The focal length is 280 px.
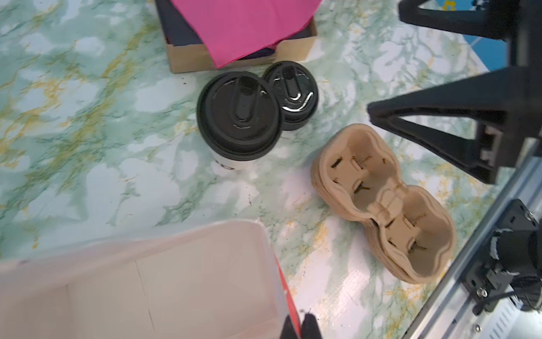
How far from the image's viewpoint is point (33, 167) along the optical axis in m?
0.34

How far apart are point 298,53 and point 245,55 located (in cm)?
10.0

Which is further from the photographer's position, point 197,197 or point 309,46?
point 309,46

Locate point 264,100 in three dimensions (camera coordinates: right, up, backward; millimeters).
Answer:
(-5, 66, -285)

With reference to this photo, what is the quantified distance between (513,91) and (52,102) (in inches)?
17.52

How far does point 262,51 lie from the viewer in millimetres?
405

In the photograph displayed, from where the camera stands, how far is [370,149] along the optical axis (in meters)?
0.36

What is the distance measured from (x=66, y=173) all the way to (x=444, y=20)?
1.346 ft

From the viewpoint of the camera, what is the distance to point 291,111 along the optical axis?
1.250 ft

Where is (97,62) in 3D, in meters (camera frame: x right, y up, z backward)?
(-0.220, 0.129, -0.384)

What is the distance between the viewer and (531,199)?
482 millimetres

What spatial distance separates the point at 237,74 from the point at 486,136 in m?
0.22

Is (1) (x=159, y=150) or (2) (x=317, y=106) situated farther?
(2) (x=317, y=106)

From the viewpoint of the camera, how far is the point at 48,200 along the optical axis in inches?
13.36

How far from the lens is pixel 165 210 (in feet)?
1.18

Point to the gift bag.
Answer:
(141, 282)

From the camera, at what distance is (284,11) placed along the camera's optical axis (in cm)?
40.1
